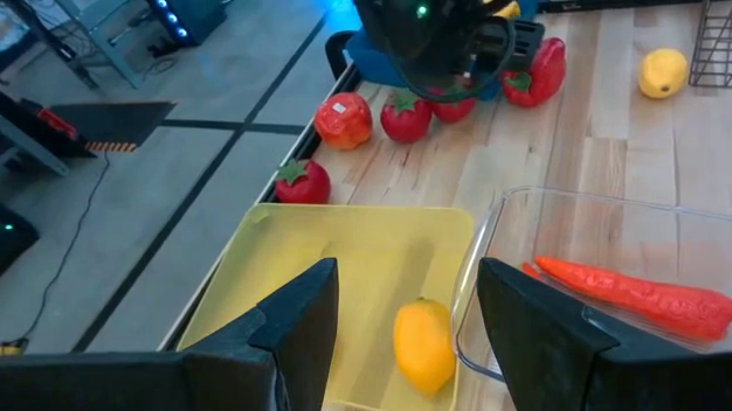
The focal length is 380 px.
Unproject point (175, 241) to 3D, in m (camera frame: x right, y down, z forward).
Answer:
(-0.897, 0.169, 1.795)

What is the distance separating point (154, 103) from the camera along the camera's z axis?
2723mm

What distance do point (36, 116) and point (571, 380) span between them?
3.099 meters

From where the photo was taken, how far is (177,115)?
253.3 cm

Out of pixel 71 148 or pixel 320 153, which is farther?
pixel 71 148

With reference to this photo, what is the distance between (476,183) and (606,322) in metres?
0.400

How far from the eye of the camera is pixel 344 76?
644 millimetres

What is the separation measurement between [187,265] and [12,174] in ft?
6.427

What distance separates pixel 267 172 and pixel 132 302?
2.719ft

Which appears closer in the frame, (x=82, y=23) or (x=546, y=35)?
(x=546, y=35)

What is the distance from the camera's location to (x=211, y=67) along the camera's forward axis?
2854 millimetres

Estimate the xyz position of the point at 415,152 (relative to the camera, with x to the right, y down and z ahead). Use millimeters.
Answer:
(67, -72, 514)

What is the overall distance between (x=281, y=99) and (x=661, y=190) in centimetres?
216.3

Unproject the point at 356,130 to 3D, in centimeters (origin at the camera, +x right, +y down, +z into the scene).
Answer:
(-1.3, -10.3, 52.2)

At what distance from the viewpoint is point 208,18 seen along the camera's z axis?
10.561ft

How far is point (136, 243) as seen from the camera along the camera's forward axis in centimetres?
186.5

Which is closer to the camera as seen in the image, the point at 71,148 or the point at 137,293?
the point at 137,293

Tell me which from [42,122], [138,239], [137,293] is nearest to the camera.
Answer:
[137,293]

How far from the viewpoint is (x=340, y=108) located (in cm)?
51.8

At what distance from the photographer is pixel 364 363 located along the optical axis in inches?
14.10

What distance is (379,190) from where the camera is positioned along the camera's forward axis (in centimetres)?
49.0

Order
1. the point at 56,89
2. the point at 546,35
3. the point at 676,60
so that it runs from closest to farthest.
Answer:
the point at 676,60 → the point at 546,35 → the point at 56,89

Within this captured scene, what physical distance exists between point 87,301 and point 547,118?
201.8 centimetres
